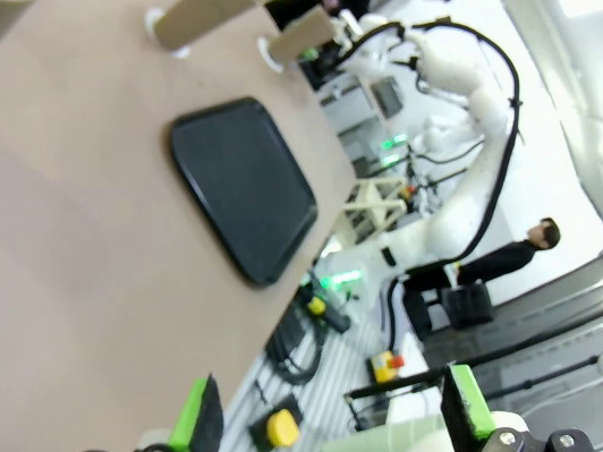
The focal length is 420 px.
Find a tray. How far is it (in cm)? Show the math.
Location: (241, 188)
Edges: (204, 109), (291, 259)
Apparent size = sqrt((291 - 204)^2 + (259 - 109)^2) = 173 px
Real size: about 26.9 cm
Distance = focal length * real size / apparent size = 420 * 26.9 / 173 = 65.3 cm
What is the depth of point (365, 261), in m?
1.072
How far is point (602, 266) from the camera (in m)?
3.593
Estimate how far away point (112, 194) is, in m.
0.398
